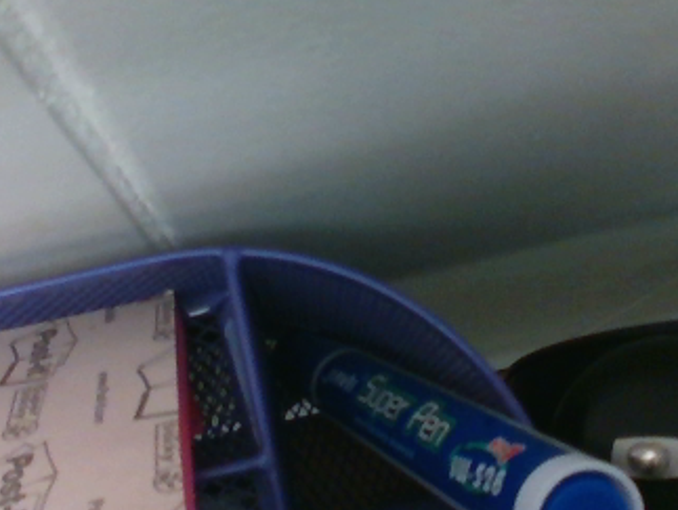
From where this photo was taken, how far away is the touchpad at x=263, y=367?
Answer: not found
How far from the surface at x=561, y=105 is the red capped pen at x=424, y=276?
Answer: no red capped pen visible
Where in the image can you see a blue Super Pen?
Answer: x=475, y=464
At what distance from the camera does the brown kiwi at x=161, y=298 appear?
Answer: no brown kiwi in view
